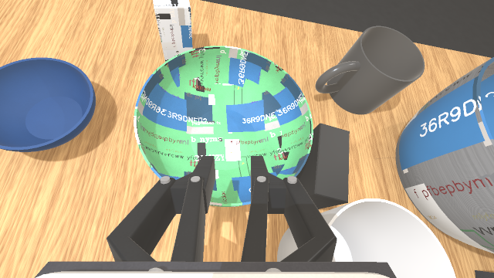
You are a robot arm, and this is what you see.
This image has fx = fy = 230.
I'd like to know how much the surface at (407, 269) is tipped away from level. 86 degrees.
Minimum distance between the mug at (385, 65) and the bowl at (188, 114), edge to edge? 4.0 cm.
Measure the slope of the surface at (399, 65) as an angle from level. 90 degrees.
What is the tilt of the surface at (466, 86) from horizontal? 89 degrees.
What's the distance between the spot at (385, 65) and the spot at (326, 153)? 18.4 cm.
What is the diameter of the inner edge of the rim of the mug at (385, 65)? 7.2 cm.
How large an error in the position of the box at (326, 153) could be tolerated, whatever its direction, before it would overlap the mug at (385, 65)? 6.3 cm.
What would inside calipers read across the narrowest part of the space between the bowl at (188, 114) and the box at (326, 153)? 0.3 cm.
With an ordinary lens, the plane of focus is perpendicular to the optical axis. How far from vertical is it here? 65 degrees.
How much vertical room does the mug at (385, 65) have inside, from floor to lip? 6.6 cm.
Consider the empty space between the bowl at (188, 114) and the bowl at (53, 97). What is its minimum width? 4.4 cm.
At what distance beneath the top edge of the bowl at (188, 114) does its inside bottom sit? 5.2 cm.
